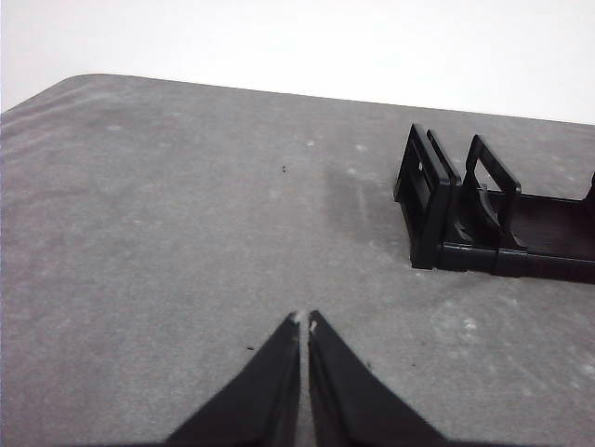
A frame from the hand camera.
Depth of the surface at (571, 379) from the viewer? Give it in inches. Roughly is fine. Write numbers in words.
Ten inches
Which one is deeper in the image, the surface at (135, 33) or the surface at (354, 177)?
The surface at (135, 33)
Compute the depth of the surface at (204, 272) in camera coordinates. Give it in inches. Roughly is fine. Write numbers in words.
Twelve inches
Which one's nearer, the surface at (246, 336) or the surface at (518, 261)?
The surface at (246, 336)
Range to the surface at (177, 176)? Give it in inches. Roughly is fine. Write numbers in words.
Seventeen inches
